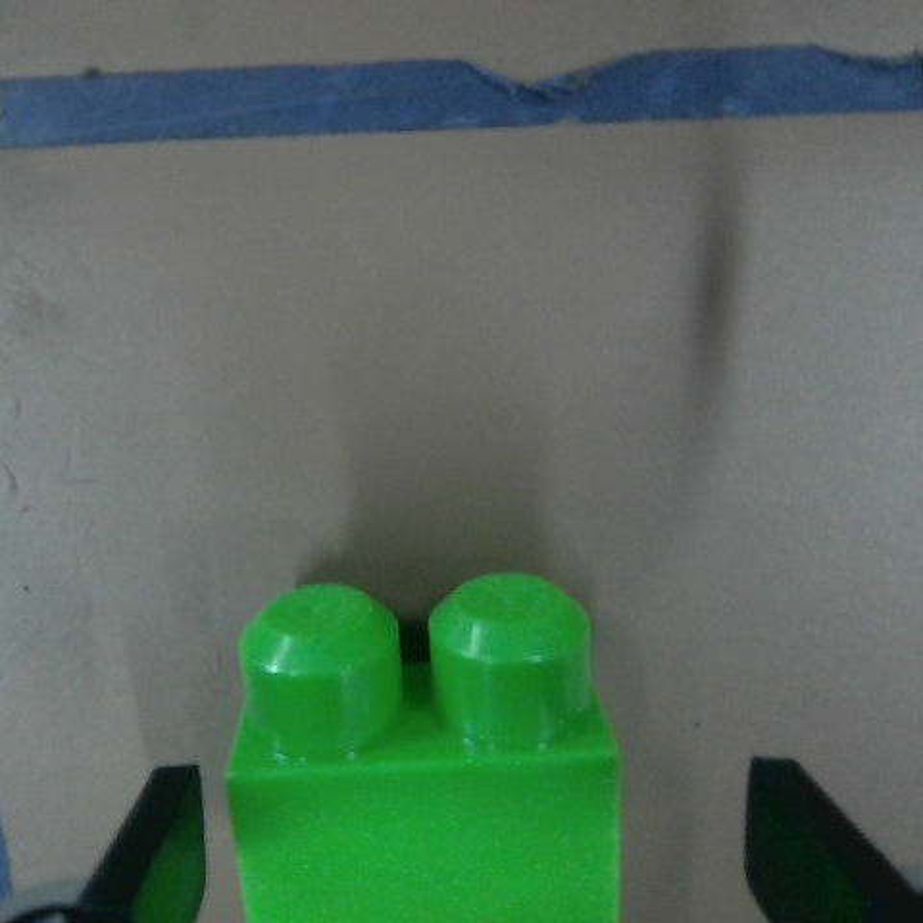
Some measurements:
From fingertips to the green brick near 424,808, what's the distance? approx. 1.9 centimetres
